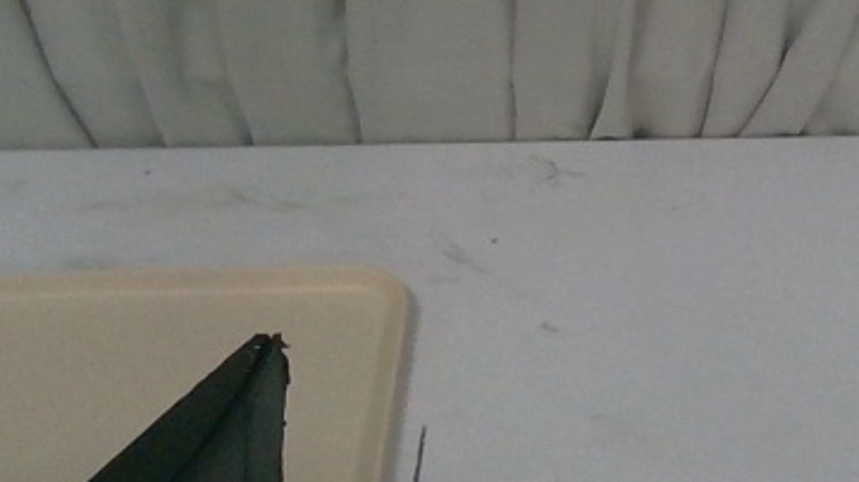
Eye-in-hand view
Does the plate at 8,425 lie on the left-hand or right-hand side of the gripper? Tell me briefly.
Relative to the end effector, the plate at 8,425 falls on the left.
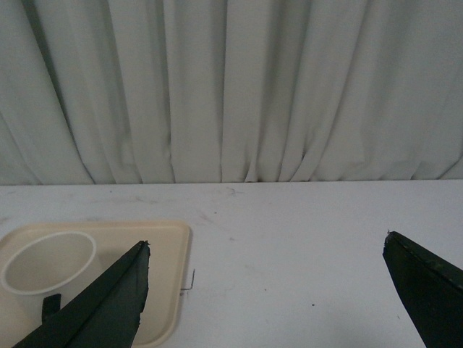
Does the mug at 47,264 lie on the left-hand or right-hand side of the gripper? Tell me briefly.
Relative to the end effector, the mug at 47,264 falls on the left.
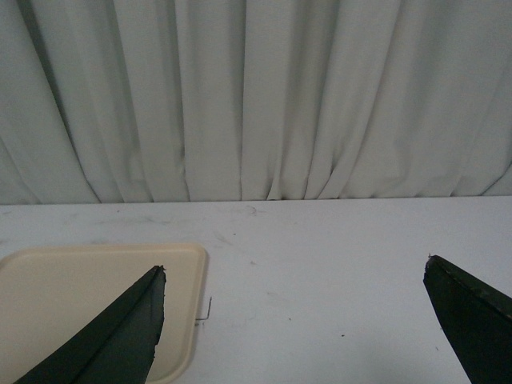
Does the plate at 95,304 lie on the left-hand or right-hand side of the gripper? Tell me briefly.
Relative to the end effector, the plate at 95,304 falls on the left.
